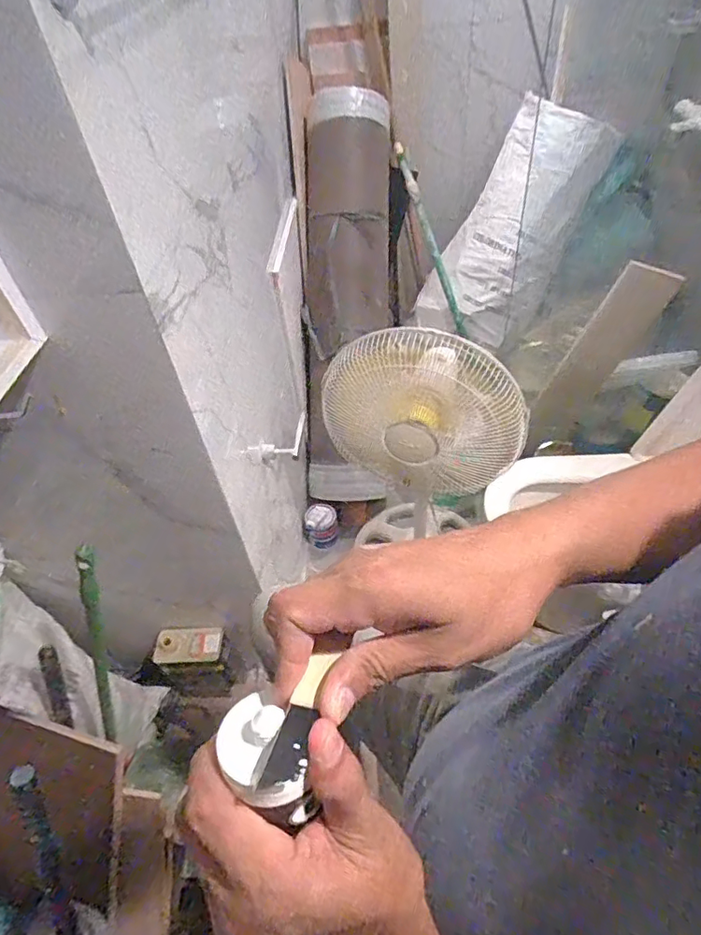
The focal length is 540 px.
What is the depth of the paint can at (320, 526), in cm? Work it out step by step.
Edges: (320, 503), (320, 549)
True span ≈ 15.3 cm
Span in pixels = 549 − 503 = 46 px
Depth = focal length × true span ÷ span in pixels = 540 × 15.3 ÷ 46 = 179.6 cm
